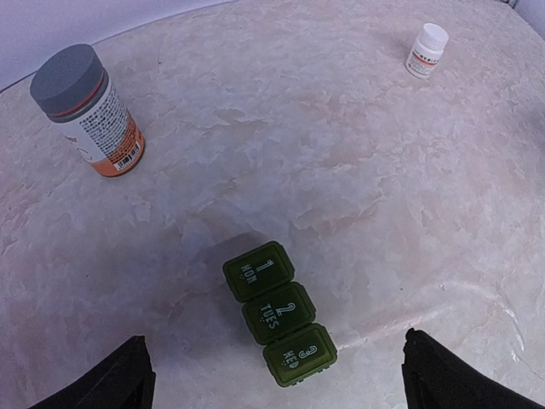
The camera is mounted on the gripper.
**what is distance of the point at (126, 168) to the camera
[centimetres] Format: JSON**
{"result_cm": 23.1}

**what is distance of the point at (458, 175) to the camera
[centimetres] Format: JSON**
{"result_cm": 24.1}

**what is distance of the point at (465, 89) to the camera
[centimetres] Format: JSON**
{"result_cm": 28.6}

